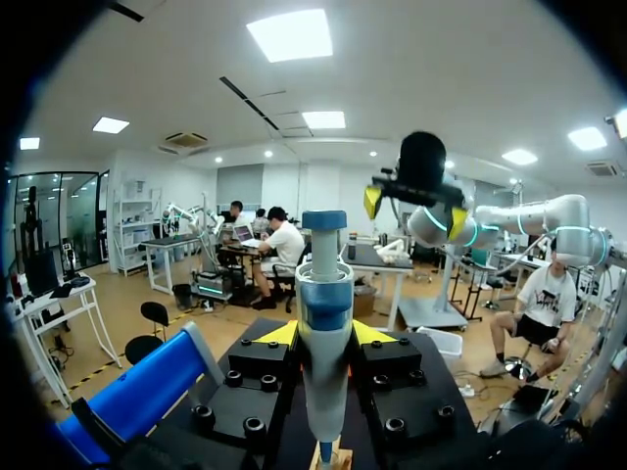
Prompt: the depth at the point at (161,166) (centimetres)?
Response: 358.2 centimetres.

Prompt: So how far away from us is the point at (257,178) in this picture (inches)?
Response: 217.2 inches.

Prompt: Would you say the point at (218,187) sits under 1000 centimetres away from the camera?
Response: Yes.

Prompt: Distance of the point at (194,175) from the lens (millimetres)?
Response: 4833 millimetres.

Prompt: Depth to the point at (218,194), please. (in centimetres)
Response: 572.6 centimetres.

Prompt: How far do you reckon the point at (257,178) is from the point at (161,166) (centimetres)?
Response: 276.7 centimetres.

